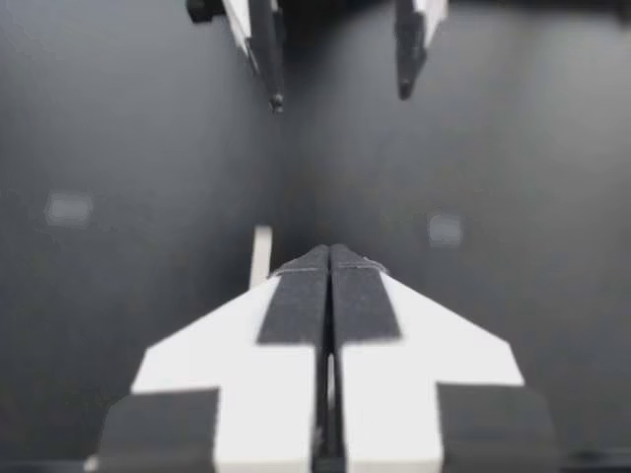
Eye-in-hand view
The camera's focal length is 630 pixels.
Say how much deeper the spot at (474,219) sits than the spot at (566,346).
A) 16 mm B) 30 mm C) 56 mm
C

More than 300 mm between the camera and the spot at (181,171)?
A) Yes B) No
A

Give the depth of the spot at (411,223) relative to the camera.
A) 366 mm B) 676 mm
A

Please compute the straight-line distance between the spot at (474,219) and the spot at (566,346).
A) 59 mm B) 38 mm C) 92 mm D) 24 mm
C

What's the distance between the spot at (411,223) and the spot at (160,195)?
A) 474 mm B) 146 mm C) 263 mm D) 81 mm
B

